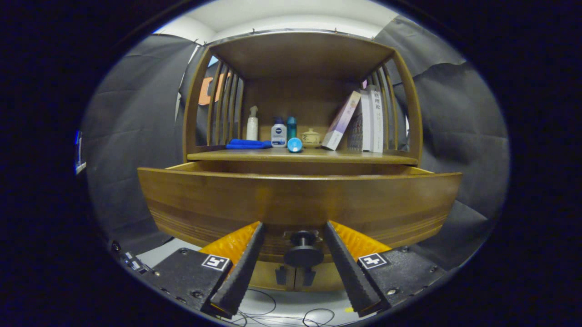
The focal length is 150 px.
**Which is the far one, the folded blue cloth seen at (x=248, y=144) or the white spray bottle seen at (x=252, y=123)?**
The white spray bottle.

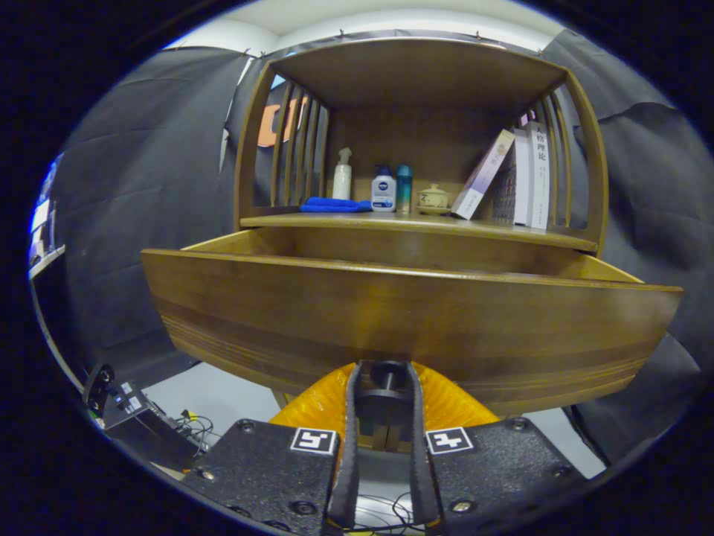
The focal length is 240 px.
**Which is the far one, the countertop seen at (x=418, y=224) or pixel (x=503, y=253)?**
Pixel (x=503, y=253).

